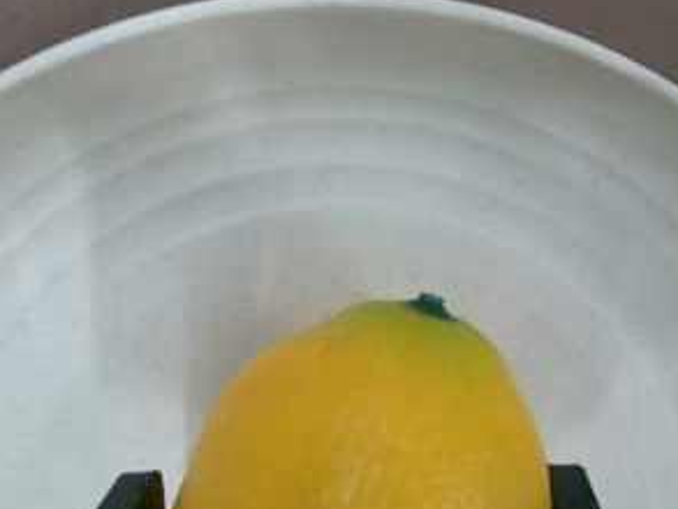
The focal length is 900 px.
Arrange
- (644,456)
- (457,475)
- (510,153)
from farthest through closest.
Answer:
1. (644,456)
2. (510,153)
3. (457,475)

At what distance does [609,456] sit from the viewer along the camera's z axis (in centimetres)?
17.6

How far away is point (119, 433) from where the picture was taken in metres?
0.174

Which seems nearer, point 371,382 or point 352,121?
point 371,382

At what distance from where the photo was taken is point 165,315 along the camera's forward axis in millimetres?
167

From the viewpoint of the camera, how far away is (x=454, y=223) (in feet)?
0.524

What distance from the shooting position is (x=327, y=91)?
0.151m

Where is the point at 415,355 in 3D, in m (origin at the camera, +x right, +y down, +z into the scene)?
(0.012, 0.015, 0.136)

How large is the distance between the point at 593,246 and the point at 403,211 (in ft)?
0.117

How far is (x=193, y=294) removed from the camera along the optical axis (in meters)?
0.166

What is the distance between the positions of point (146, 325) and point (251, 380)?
35mm

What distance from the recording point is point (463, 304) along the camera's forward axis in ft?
0.547

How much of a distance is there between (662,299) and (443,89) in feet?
0.191

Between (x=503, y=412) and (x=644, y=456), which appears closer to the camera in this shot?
(x=503, y=412)

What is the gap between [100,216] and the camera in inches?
6.21

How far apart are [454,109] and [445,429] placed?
55 millimetres

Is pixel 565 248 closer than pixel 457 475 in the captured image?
No

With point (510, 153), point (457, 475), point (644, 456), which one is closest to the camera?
point (457, 475)

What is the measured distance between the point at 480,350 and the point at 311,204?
3.9 centimetres

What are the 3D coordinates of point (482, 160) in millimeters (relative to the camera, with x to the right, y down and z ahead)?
(25, -16, 155)

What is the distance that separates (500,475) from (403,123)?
6.0 cm

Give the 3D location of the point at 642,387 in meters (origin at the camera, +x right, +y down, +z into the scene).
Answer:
(0.059, 0.026, 0.172)

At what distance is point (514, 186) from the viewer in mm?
157
